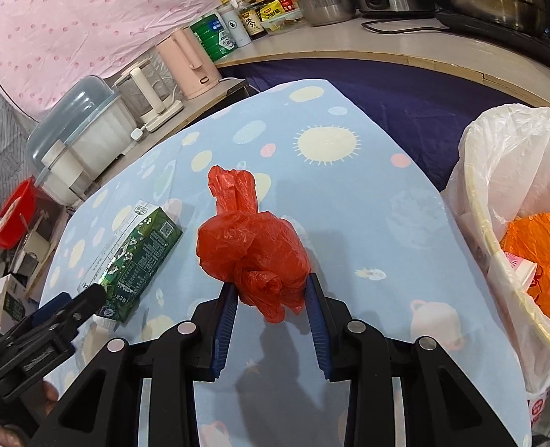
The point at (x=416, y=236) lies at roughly 0.15 m from the camera.
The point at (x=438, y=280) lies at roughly 0.12 m from the camera.
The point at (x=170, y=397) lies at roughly 0.04 m from the camera.
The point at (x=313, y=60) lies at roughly 0.47 m from the camera.
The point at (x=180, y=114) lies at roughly 0.63 m from the camera.
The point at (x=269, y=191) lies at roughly 0.22 m from the camera.
